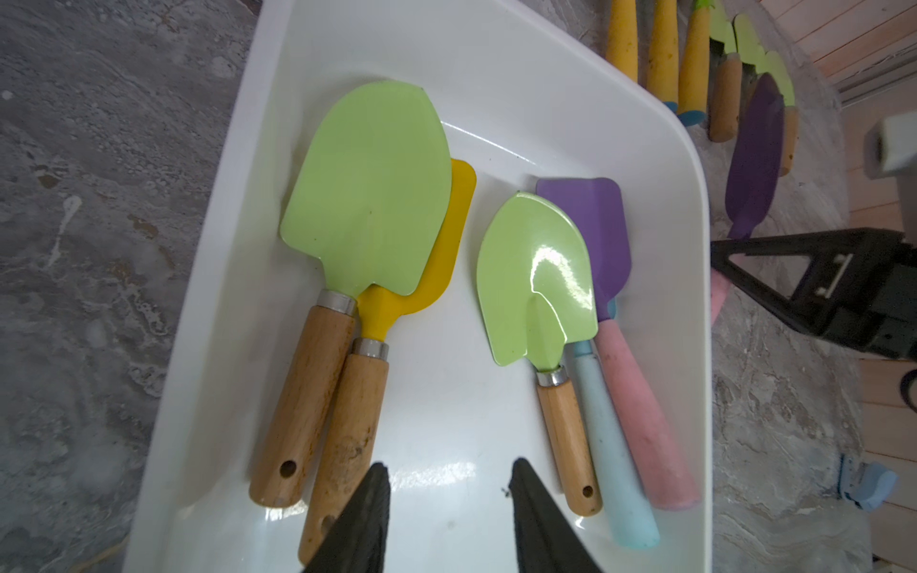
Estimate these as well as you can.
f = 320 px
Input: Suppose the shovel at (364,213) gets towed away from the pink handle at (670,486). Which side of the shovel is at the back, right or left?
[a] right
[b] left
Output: a
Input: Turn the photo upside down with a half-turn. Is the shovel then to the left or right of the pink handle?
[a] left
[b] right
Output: b
